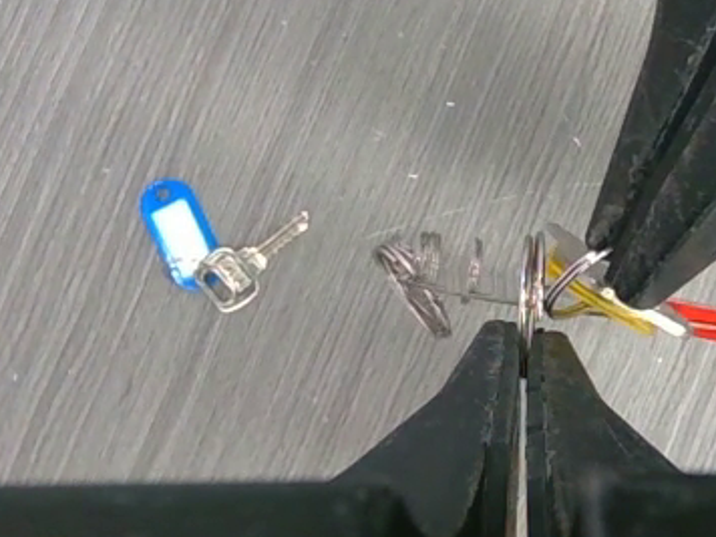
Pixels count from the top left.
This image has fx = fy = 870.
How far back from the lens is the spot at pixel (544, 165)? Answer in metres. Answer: ~0.363 metres
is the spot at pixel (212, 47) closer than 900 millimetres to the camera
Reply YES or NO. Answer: YES
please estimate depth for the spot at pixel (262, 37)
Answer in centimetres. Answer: ~38.1 centimetres
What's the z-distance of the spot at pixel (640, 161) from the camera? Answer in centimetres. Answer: ~11.1 centimetres
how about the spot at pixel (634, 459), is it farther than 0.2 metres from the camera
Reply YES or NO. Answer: NO
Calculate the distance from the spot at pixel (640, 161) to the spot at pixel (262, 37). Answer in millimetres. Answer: ~293 millimetres
